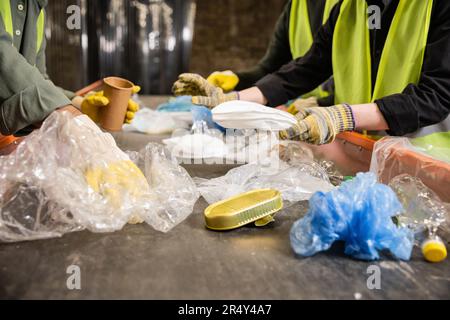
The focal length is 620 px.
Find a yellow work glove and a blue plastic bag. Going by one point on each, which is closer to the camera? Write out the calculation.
Yellow work glove: at (320, 124), depth: about 125.6 cm
Blue plastic bag: at (354, 221), depth: about 94.7 cm
Depths: 94.7 < 125.6
Answer: blue plastic bag
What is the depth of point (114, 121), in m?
1.41
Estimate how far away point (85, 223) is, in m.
0.97
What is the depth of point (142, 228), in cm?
101.6
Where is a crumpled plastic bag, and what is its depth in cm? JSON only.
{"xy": [266, 179], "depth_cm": 119.7}
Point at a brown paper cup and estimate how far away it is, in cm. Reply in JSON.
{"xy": [115, 102], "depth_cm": 137.7}
